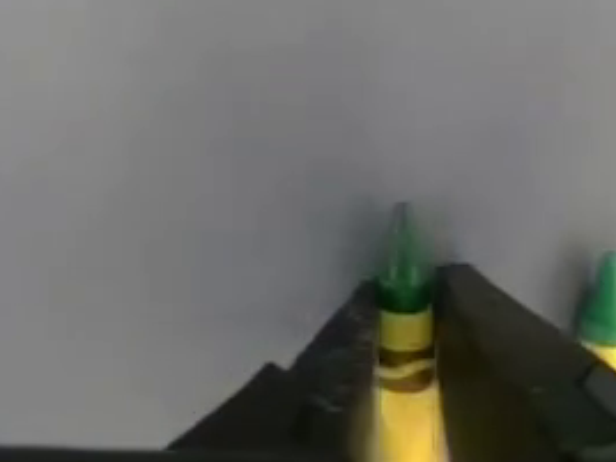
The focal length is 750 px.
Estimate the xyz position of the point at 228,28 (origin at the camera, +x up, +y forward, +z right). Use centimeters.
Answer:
(2.7, 9.7, -1.0)

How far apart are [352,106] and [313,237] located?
0.77 inches

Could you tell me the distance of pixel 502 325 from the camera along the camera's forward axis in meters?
0.083

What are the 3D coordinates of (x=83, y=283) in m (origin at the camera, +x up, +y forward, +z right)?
(-0.007, 0.105, -0.031)

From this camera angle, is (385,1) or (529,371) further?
(385,1)

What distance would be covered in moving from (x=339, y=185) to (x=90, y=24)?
0.040 meters

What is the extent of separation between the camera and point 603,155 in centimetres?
11.0

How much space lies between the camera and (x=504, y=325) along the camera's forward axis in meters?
0.083

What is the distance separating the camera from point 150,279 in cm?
10.6

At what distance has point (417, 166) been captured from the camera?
0.349 feet

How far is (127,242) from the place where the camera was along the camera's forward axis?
0.341 feet

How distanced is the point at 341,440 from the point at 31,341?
0.060m

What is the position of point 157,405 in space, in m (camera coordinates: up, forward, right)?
(-0.026, 0.113, -0.022)

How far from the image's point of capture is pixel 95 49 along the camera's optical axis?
0.095m

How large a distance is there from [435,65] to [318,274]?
3.4 centimetres

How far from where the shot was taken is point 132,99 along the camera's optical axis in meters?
0.098

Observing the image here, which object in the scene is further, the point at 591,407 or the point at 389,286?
the point at 389,286

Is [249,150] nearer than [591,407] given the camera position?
No

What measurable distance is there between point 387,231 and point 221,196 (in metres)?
0.025

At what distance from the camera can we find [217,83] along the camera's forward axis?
3.88 inches

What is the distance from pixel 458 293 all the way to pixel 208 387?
4.2cm
